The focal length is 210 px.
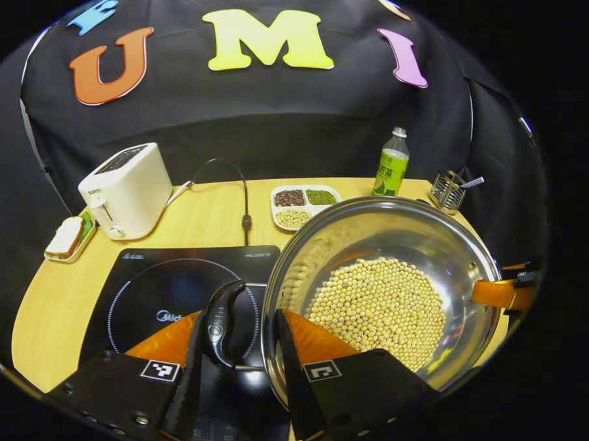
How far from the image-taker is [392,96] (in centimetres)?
49.5

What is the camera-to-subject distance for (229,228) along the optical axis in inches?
14.97

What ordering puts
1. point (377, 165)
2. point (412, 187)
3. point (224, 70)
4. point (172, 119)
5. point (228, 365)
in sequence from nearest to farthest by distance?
point (228, 365) < point (224, 70) < point (172, 119) < point (412, 187) < point (377, 165)

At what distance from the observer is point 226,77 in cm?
39.0

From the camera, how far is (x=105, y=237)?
32.1cm

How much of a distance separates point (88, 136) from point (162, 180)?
14.35 inches

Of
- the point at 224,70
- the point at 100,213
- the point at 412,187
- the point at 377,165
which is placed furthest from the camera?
the point at 377,165

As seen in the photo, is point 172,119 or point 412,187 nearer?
point 172,119

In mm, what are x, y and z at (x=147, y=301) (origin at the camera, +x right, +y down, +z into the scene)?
(-175, 116, 192)

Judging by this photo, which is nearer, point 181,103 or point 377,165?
point 181,103

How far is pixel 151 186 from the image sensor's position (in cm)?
35.4

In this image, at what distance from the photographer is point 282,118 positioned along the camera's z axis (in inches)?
19.87

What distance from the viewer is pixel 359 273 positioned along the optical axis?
21.3cm

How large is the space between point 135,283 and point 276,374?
0.238m

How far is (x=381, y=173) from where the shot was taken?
1.319 ft

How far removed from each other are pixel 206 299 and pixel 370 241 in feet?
0.666

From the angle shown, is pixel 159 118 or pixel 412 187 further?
pixel 412 187

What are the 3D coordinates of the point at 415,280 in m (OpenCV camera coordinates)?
(0.148, 0.077, 0.210)

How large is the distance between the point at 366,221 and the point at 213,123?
1.580 feet

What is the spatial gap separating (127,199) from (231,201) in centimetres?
23.2

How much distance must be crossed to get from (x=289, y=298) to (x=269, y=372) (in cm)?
7.7

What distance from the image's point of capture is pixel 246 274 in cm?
25.0

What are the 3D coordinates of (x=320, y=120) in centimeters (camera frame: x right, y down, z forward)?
(8.9, -31.9, 52.9)
